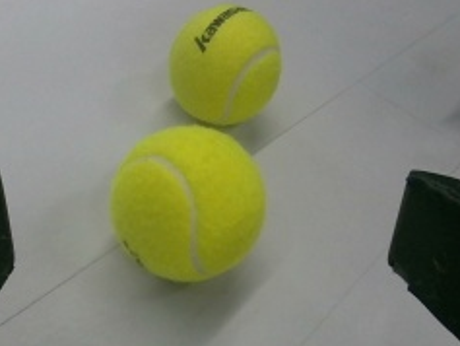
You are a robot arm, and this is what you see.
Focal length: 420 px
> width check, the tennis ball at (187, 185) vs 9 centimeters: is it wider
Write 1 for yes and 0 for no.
0
